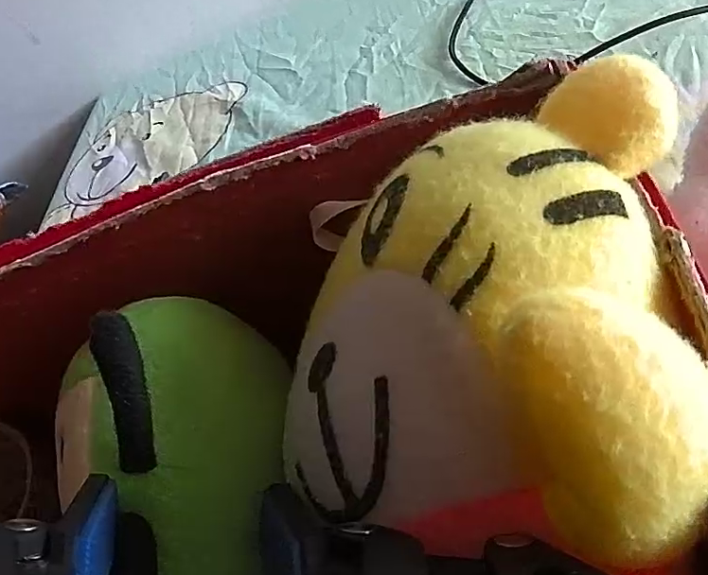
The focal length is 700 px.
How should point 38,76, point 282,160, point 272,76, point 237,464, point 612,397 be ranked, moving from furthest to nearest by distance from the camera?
point 38,76 > point 272,76 > point 282,160 > point 237,464 > point 612,397

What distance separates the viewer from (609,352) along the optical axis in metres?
0.091

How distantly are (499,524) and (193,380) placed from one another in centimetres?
7.7

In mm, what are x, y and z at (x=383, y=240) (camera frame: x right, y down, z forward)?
(6, -9, 133)

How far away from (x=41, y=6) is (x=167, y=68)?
13.3cm

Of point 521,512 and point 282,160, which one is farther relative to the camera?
point 282,160

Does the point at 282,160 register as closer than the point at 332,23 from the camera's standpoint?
Yes

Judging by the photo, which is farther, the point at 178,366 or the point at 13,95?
the point at 13,95

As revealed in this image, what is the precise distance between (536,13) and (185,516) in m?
0.420

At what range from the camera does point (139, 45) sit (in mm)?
600

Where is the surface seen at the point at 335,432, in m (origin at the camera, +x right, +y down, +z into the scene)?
(-0.003, 0.028, 0.134)

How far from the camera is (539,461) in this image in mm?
99

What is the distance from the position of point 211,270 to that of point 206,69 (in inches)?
15.88

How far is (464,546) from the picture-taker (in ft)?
0.352

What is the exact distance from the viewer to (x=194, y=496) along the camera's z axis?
131mm

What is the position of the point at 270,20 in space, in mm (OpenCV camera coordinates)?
(-65, -232, 581)

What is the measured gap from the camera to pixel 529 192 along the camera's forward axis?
0.386 feet

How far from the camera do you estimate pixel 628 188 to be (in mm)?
124

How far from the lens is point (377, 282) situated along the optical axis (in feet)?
0.432

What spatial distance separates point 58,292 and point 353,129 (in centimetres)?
10.5

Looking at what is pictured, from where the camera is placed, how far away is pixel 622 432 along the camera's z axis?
89 mm

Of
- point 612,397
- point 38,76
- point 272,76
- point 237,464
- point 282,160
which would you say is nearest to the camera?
point 612,397
